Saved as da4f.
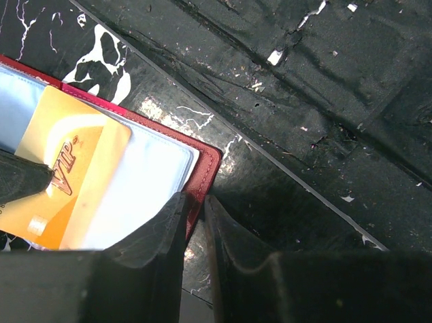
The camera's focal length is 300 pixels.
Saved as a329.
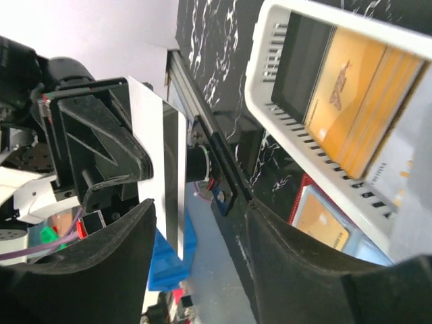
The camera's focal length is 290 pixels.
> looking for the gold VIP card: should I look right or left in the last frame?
right
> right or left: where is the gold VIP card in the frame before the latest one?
left
